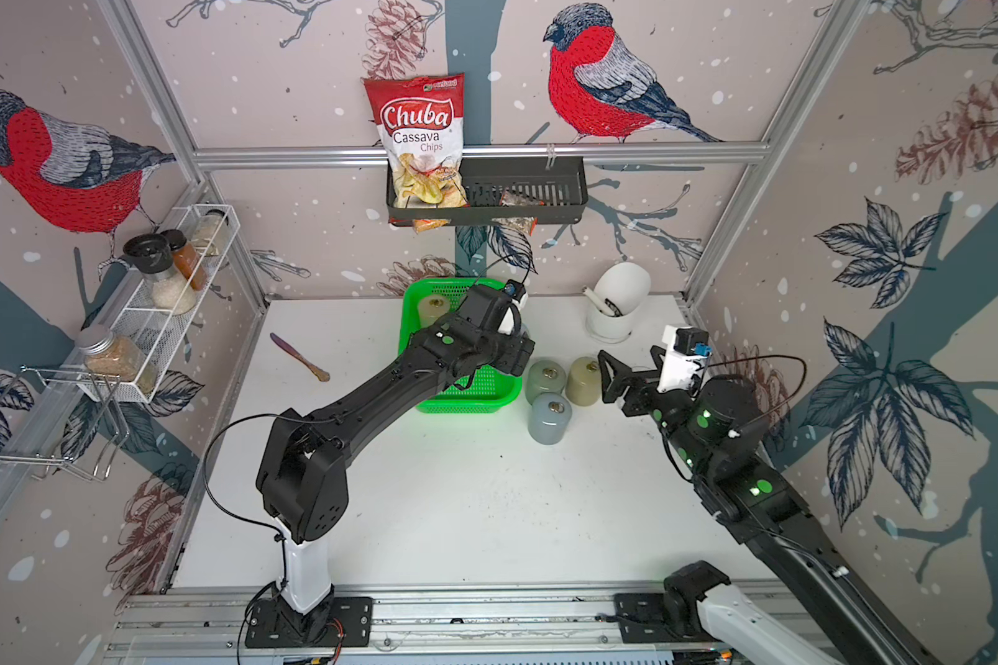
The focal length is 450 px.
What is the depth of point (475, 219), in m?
0.919
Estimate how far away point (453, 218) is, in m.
0.910
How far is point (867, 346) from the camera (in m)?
0.746
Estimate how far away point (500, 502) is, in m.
0.876
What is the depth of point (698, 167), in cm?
101.5
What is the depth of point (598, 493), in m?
0.892
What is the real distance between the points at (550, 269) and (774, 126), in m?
0.552
